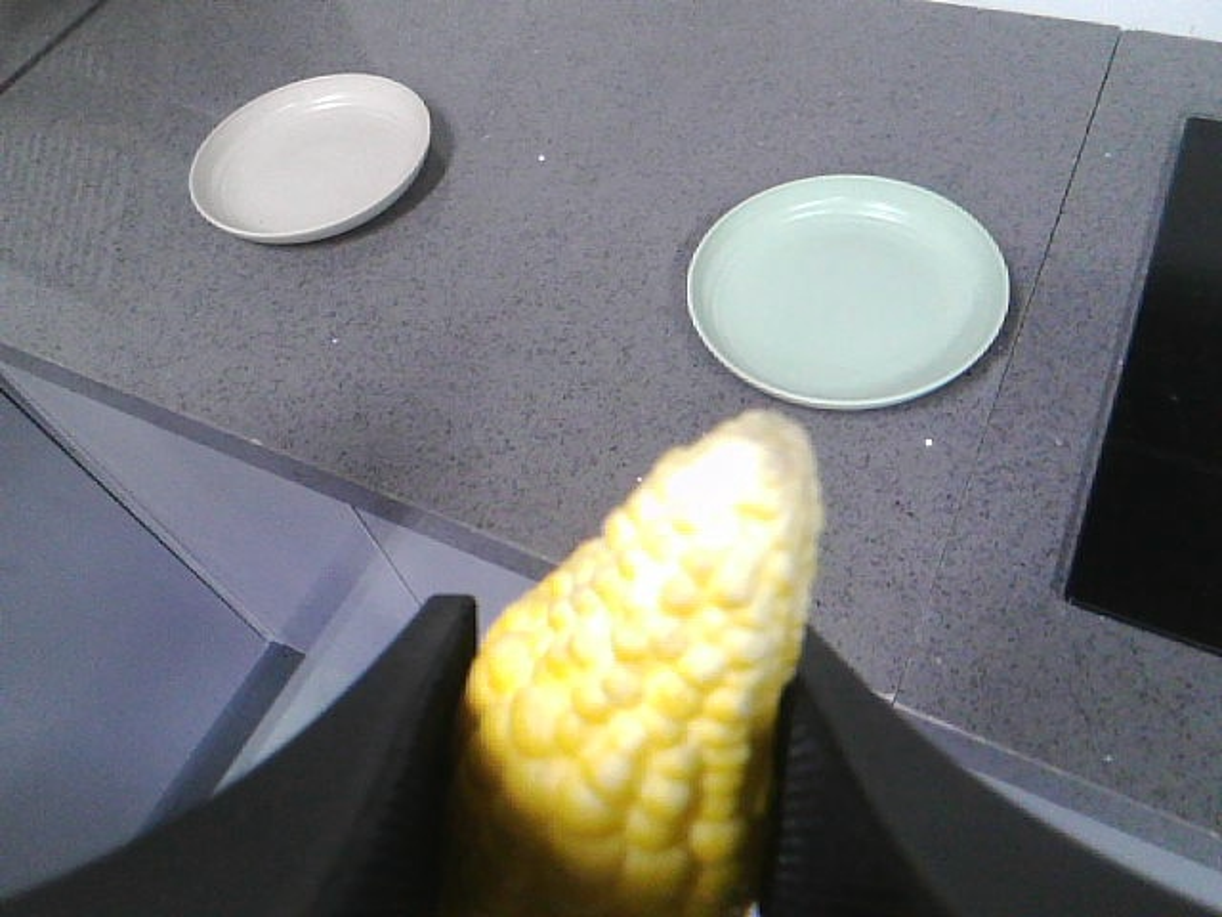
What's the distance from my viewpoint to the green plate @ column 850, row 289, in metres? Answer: That's 0.617 metres.
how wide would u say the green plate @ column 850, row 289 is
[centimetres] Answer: Best guess: 19.3 centimetres.
